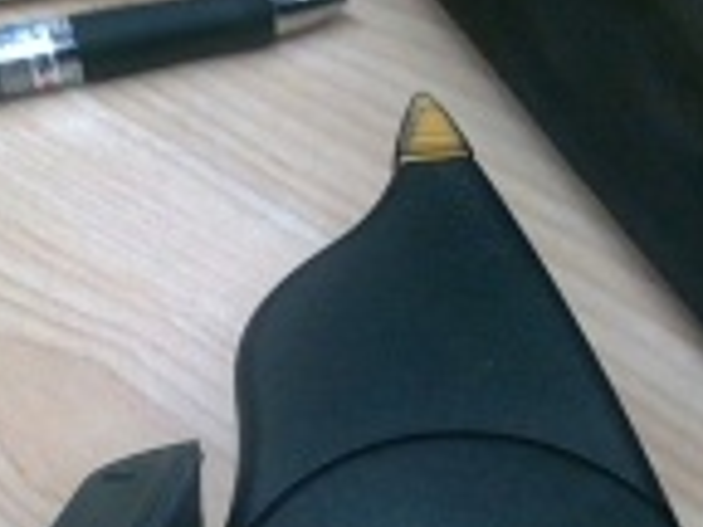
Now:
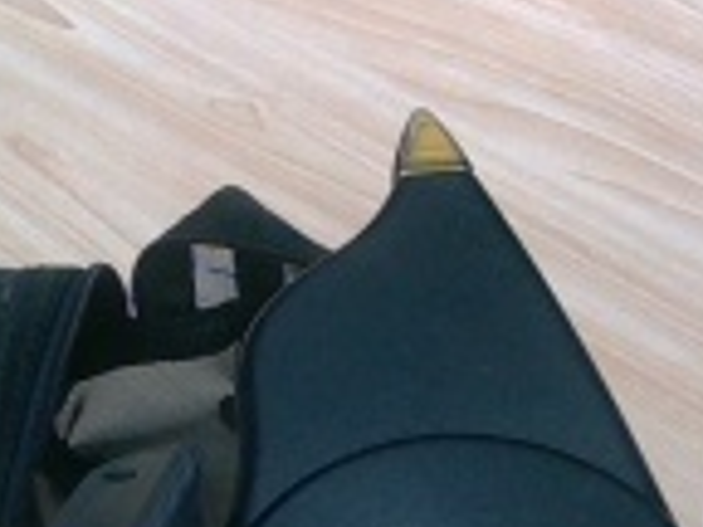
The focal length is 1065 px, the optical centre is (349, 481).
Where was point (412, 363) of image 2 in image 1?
moved
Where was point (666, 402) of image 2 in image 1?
out of view
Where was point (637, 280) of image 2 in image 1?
out of view
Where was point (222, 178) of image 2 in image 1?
out of view
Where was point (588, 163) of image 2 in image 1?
out of view
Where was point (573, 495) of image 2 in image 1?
on the gripper
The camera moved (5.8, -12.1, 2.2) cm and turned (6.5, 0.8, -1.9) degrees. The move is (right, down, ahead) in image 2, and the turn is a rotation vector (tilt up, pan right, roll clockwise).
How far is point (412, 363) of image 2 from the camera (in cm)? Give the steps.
In image 1: it moved, so can't triangulate
Estimated depth ≈ 11.6 cm
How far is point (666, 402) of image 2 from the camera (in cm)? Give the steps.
In image 1: out of view, so can't triangulate
Estimated depth ≈ 26.7 cm
